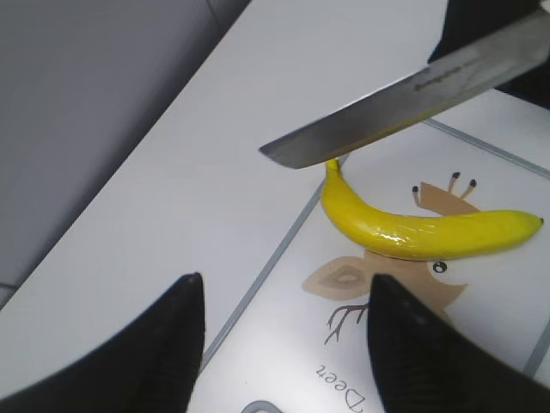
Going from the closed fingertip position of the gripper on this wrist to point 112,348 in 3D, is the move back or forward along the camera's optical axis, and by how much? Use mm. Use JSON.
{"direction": "back", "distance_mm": 40}

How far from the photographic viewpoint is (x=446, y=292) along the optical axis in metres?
0.355

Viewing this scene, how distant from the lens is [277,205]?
0.419 metres

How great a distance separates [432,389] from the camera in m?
0.074

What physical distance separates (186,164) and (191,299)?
36.6 cm

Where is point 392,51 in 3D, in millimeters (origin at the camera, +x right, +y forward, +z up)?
(123, 455, 153)

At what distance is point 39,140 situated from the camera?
39.8 centimetres

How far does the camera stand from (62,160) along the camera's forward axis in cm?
42.8

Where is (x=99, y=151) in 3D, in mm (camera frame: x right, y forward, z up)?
(-194, 462, 46)

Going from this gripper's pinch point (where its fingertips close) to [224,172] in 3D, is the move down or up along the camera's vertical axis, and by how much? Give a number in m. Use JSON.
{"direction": "up", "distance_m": 0.055}

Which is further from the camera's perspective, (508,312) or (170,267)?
(170,267)

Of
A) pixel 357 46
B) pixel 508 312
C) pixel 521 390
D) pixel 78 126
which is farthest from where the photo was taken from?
pixel 357 46

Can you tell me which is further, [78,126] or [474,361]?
[78,126]

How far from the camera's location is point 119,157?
489mm

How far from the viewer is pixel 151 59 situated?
1.541ft

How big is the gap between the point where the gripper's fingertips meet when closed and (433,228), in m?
0.256

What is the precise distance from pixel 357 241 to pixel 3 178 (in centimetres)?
32.1

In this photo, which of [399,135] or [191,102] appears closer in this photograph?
[399,135]

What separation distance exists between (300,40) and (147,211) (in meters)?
0.257

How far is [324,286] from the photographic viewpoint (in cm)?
37.7

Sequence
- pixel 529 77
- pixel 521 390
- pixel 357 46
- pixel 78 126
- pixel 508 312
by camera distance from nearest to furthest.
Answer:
1. pixel 521 390
2. pixel 508 312
3. pixel 529 77
4. pixel 78 126
5. pixel 357 46

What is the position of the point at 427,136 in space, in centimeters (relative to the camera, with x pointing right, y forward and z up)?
(14.5, 41.1, 5.5)

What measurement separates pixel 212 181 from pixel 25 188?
0.581 ft

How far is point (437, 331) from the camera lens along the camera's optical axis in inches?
3.39

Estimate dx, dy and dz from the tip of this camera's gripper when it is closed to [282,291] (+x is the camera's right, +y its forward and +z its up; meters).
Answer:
(0.002, 0.263, -0.056)
